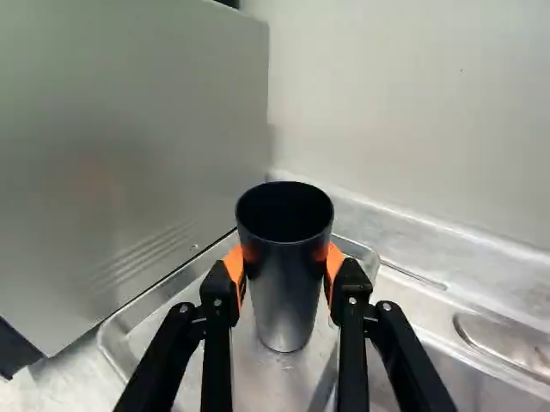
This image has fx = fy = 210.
How far do you reckon the point at <136, 141> is from the shallow metal tray at <265, 390>?
About 26.4 centimeters

Depth of the point at <492, 228> from the viewer?
About 29.6 centimeters

What's the camera's distance to the shallow metal tray at <265, 390>?
About 19.6 centimeters

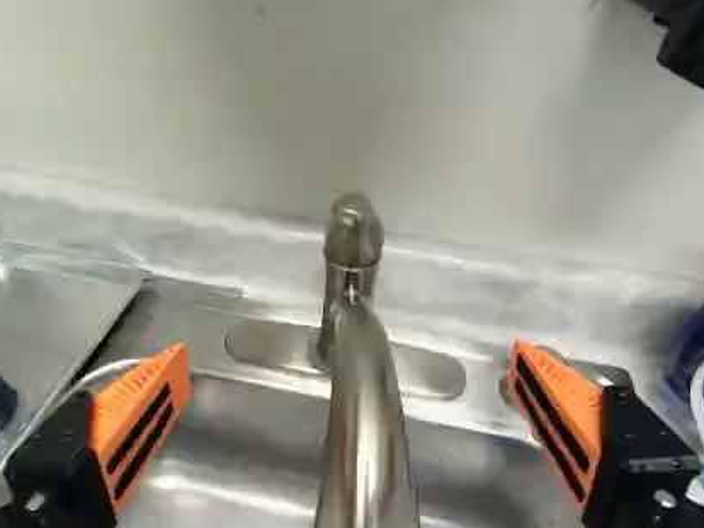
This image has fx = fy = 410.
How far do you reckon the metal tray at <135, 283> is from the faucet at <368, 482>?
About 39.5 centimeters

Depth of the faucet at <368, 482> from the viewer?
About 17.5 centimeters

What's the camera's distance to the point at <510, 24>?
About 29.5 centimeters

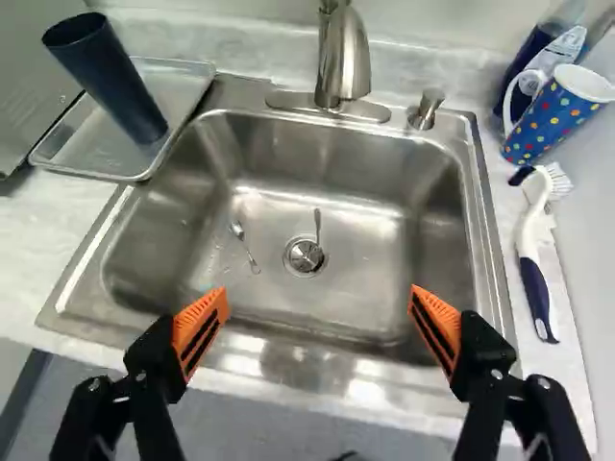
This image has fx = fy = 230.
How far do you reckon the white-and-blue brush at <533, 250> is from the dark blue cup at <109, 81>?
About 66.2 centimeters

Depth of the faucet at <342, 58> from the viewer?
About 22.7 centimeters

What's the camera's distance to the dark blue cup at <109, 81>?
About 31.9 centimeters

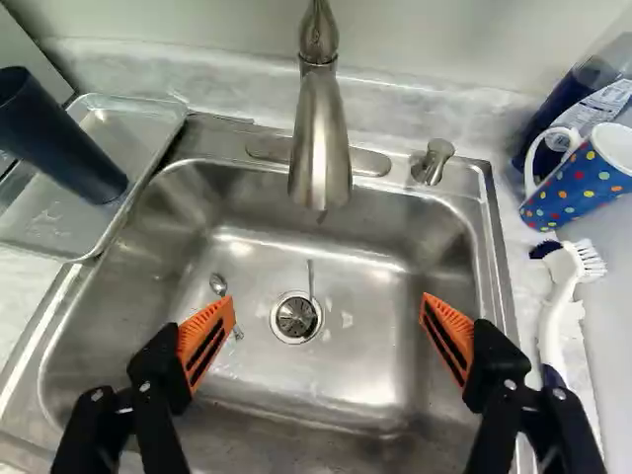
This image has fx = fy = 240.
How far do you reckon the spoon at <219, 285> is from the bottle at <583, 99>?
About 66.1 centimeters

Depth of the dark cup at <61, 139> from the viewer?
About 27.5 centimeters

What's the camera's distance to the bottle at <583, 99>?
About 27.3 centimeters

